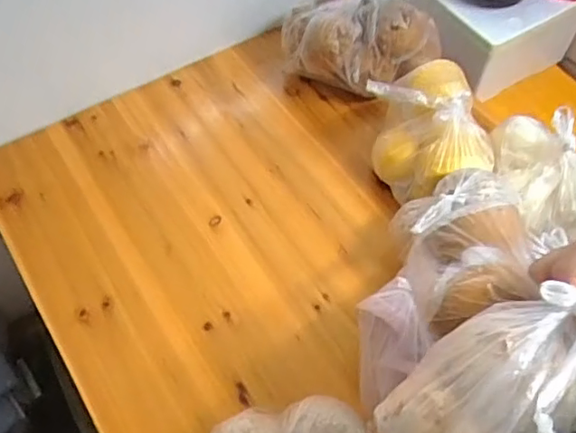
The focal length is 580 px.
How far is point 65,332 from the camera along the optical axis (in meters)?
0.746

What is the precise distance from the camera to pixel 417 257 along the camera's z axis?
1.593 ft

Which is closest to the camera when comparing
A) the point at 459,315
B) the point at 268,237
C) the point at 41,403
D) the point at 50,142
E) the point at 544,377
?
the point at 544,377

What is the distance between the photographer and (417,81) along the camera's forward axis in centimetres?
78.8

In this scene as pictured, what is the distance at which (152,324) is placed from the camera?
2.487 feet

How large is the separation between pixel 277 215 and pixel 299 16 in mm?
312

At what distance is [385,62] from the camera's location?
0.922 m

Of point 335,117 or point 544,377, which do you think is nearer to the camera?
point 544,377

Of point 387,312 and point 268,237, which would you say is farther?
point 268,237

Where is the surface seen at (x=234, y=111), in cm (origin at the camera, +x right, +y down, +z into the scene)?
(-9.0, -17.5, 97.8)

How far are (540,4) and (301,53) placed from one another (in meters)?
0.463

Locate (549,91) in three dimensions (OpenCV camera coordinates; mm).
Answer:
(528, -253, 1184)

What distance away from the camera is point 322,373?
72.0cm

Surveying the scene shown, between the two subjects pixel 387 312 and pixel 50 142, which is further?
pixel 50 142

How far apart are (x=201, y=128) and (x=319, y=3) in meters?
0.271

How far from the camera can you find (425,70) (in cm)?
77.9

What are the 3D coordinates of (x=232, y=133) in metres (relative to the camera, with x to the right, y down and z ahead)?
(-0.091, -0.136, 0.959)

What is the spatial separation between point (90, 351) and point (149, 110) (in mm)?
419

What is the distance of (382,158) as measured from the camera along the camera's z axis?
0.834 m

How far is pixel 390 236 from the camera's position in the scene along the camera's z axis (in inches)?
32.04

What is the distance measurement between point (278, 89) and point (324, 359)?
499 millimetres

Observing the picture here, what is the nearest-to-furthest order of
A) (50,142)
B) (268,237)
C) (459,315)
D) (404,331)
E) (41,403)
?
(459,315)
(404,331)
(268,237)
(50,142)
(41,403)

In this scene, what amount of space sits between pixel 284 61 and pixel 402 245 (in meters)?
0.414
